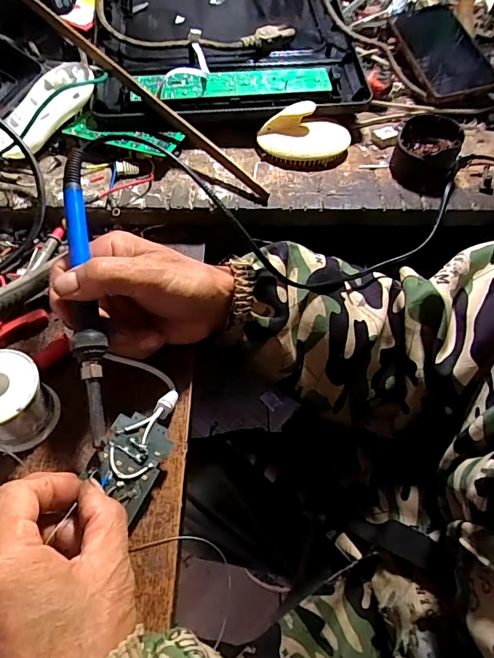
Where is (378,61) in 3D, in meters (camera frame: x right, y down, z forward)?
(0.167, -0.338, 0.533)

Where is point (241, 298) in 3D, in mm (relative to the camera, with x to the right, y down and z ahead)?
(-4, -23, 317)

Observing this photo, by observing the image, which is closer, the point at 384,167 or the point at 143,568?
the point at 143,568

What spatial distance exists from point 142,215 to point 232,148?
12.4 centimetres

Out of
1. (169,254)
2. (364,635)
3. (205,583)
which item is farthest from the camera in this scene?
(205,583)

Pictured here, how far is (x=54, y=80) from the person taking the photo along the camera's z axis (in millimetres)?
430

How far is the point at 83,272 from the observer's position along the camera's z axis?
258 millimetres

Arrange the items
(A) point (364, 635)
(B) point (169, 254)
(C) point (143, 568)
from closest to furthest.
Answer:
1. (C) point (143, 568)
2. (B) point (169, 254)
3. (A) point (364, 635)

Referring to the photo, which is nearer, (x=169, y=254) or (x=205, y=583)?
(x=169, y=254)

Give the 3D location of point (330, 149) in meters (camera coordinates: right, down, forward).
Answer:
(0.084, -0.182, 0.427)

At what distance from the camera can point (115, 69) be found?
1.350 feet

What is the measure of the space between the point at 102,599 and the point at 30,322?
0.711 feet

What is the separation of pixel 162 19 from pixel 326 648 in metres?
0.754

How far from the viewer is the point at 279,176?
1.373 feet

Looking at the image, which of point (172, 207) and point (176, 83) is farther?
point (176, 83)

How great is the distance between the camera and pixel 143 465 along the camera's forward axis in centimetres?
27.1

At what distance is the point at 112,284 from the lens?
26.4 cm

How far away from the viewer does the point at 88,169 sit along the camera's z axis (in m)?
0.406

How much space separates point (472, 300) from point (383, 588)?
0.970ft

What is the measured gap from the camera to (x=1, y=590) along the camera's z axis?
6.70 inches

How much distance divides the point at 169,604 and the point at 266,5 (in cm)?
85.1

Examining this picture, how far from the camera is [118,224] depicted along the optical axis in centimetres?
40.2

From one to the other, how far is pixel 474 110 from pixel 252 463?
510 mm
